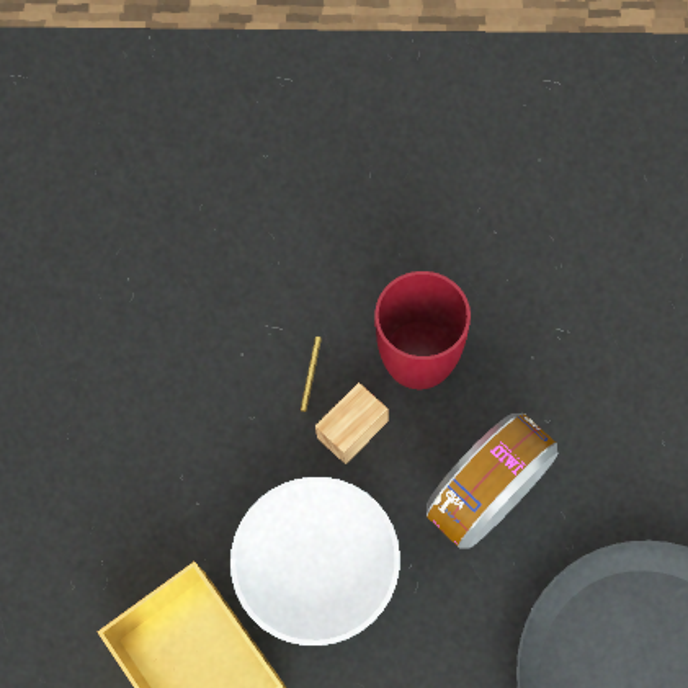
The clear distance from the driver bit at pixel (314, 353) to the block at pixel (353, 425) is 2 cm.
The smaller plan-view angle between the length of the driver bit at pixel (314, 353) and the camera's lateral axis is 79 deg.
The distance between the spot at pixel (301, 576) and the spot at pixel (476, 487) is 13 cm.
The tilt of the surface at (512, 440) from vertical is 67 deg.
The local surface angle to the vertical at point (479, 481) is 70 deg.
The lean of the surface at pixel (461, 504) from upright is 46 deg.
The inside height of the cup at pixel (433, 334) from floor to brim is 7 cm.
